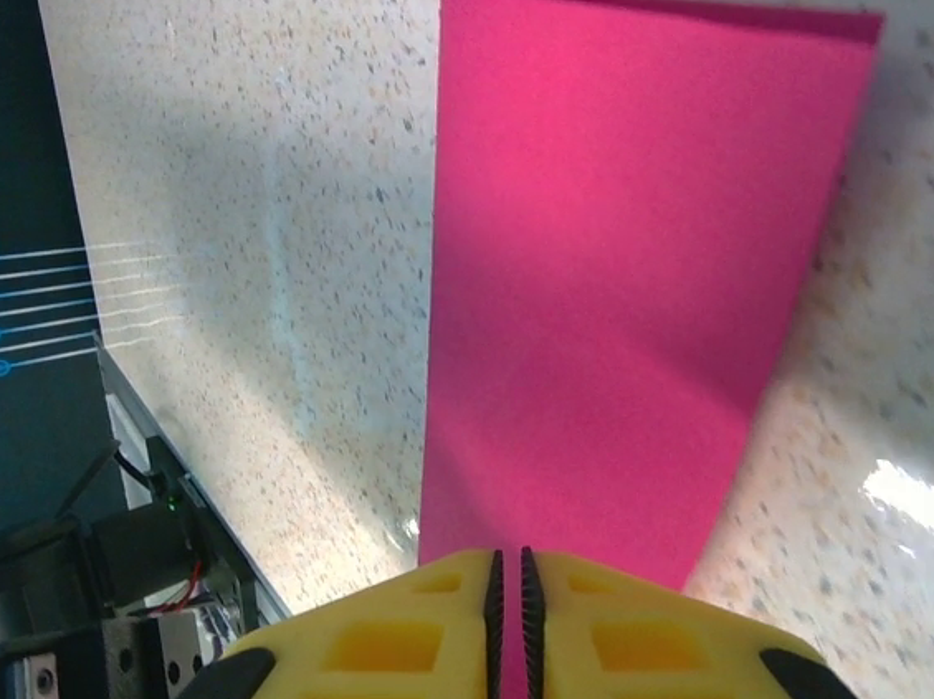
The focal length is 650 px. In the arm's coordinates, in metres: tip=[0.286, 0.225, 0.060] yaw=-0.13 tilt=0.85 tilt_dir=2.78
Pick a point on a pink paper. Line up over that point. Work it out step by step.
Pink paper: at (642, 151)
Where the gripper would land: (710, 463)
Offset right in the picture ≈ -0.018 m
Offset up in the picture ≈ 0.059 m
Picture right, in the arm's axes = (cos(yaw), sin(yaw)) = (cos(-0.13), sin(-0.13)) = (0.992, -0.130)
Picture up, in the arm's axes = (-sin(yaw), cos(yaw)) = (0.130, 0.992)
Move = offset right * picture right + offset up * picture up = -0.018 * (0.992, -0.130) + 0.059 * (0.130, 0.992) = (-0.010, 0.061) m
Goal = tip + move = (0.286, 0.225) + (-0.010, 0.061) = (0.276, 0.286) m
Distance to move = sqrt((-0.010)^2 + 0.061^2) = 0.062 m
Lined up before the move (within 0.02 m)? 0.062 >= 0.02, so no
